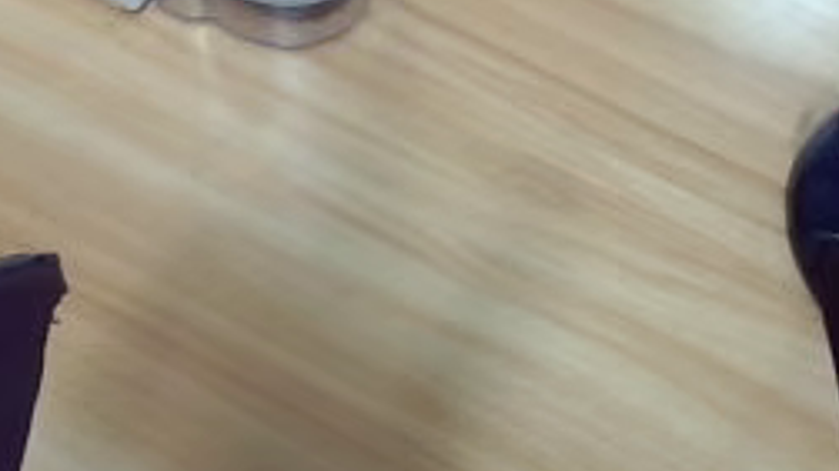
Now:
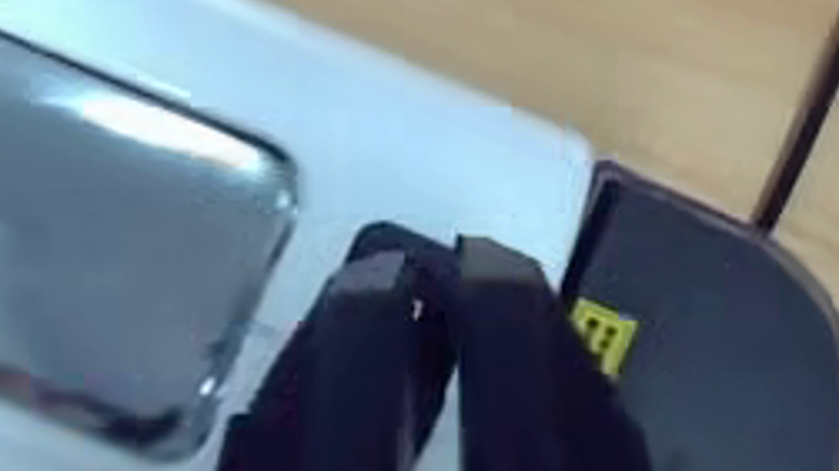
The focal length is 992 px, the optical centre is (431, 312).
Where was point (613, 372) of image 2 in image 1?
out of view
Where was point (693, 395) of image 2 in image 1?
out of view
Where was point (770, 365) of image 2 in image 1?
out of view
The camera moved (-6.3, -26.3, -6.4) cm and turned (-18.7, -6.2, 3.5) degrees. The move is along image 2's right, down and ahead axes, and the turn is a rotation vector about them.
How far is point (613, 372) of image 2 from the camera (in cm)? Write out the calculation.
Match in image 1: out of view, so can't triangulate
Estimated depth ≈ 19.3 cm
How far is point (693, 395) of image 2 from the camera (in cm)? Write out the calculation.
Match in image 1: out of view, so can't triangulate
Estimated depth ≈ 19.5 cm
